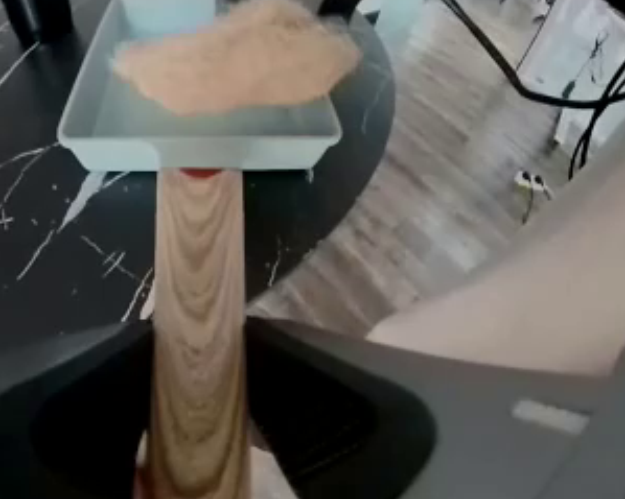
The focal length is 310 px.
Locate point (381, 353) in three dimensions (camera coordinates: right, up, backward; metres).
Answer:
(0.017, -0.025, -0.082)

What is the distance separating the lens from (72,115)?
13.2cm

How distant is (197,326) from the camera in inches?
3.98

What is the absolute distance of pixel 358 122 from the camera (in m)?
0.238

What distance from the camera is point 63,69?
18.3 centimetres

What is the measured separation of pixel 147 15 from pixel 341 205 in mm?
243

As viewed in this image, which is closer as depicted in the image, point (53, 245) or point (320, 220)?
point (53, 245)

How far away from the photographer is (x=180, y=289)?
102mm

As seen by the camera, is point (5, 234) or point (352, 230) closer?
point (5, 234)

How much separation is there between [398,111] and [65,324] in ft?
5.155

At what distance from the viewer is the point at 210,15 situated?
22.7 centimetres

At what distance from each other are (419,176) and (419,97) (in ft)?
1.819

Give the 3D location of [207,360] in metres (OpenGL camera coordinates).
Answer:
(-0.031, -0.037, -0.099)

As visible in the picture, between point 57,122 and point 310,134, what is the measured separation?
18.3 centimetres

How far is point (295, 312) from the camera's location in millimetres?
913

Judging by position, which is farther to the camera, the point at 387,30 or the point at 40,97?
the point at 387,30

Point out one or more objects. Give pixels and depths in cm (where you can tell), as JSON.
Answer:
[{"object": "sponge", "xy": [237, 59]}, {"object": "pan", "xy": [155, 126], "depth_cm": 18.0}]

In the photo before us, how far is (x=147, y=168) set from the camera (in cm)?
16.1
